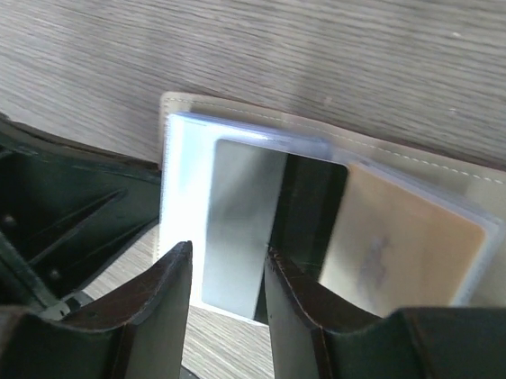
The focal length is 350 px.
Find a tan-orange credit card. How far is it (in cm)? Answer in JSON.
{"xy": [403, 250], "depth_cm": 12.0}
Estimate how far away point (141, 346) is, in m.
0.069
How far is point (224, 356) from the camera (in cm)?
21.7
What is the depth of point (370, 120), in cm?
13.1
